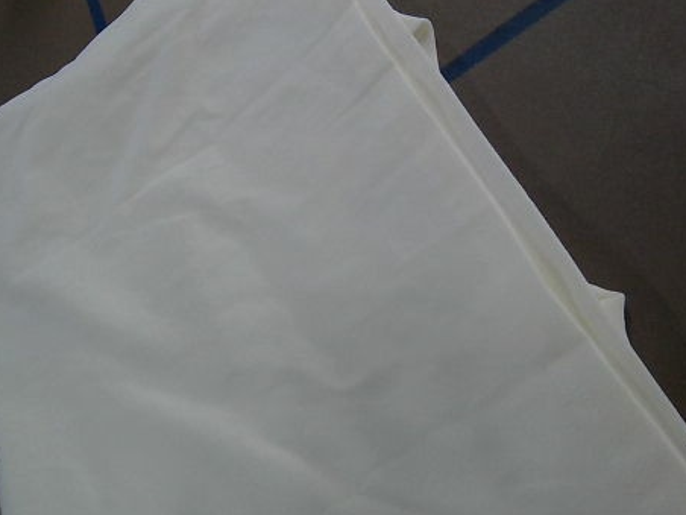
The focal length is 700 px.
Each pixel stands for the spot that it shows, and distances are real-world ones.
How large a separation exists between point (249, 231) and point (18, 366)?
0.170m

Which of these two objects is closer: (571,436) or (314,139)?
(571,436)

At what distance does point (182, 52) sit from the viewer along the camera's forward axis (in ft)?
1.446

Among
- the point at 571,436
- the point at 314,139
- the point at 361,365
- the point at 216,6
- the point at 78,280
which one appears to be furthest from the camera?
the point at 216,6

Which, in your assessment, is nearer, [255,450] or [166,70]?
[255,450]

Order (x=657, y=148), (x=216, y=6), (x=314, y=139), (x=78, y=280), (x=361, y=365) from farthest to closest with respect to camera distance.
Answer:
(x=216, y=6)
(x=78, y=280)
(x=314, y=139)
(x=361, y=365)
(x=657, y=148)

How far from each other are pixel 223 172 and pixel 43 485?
19.7cm

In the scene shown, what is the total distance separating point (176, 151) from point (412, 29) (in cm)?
15.2

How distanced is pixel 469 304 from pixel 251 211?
0.132m

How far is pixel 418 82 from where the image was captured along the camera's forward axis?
343mm

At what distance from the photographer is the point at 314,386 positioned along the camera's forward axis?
0.315 metres

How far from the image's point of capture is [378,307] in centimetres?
31.3

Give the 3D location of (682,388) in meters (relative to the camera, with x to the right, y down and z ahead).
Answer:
(0.119, 0.046, 0.251)

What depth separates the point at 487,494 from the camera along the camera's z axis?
0.265 meters

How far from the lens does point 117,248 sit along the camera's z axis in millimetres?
406

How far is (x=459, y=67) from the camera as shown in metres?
0.339

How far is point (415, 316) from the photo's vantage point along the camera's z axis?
0.303 meters

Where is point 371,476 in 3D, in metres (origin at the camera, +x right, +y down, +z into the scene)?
(0.012, 0.091, 0.290)

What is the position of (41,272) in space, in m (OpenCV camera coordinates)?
(-0.189, 0.009, 0.431)

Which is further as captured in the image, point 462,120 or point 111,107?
point 111,107

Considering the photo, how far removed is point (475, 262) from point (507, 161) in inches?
1.91

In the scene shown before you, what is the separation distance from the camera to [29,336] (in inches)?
16.24

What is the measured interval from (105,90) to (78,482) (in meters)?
0.255
